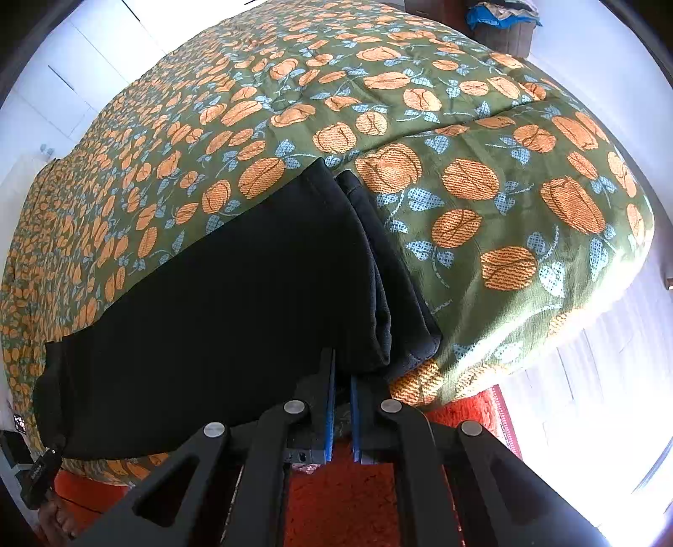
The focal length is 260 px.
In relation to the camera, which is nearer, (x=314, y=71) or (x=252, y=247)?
(x=252, y=247)

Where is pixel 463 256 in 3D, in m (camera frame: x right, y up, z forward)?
(0.064, 0.017, 0.124)

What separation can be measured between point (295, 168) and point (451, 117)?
137 millimetres

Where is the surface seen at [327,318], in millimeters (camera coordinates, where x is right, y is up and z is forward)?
(-6, -13, 116)

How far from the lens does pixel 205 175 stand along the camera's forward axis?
215 millimetres

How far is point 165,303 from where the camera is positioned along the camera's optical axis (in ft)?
0.50

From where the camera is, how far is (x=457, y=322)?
11.5 cm

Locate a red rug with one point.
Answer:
(337, 497)

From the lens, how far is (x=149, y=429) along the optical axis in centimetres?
12.5

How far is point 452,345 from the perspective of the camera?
0.11 meters

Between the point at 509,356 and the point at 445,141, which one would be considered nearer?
the point at 509,356

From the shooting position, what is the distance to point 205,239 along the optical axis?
16.0 centimetres

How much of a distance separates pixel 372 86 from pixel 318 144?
91 millimetres

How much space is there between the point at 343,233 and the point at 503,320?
88mm

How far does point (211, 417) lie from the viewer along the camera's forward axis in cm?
11.9

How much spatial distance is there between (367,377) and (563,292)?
0.354 ft

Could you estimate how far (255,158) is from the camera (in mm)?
199

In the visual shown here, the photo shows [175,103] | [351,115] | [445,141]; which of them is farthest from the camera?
[175,103]
